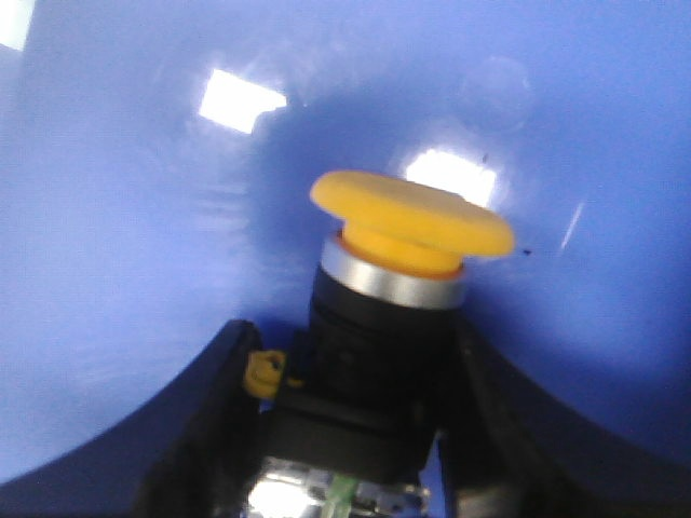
Between point [417, 342] and point [274, 199], the more distant from the lens is point [274, 199].
Between point [378, 323] and point [104, 270], the more distant from the lens is point [104, 270].
Between point [443, 438] and point [608, 407], the more distant from the lens is point [608, 407].
From where the picture was taken, point [592, 442] is about 7 centimeters away.
The distance from point [104, 270] to point [274, 199] is 4 centimeters.
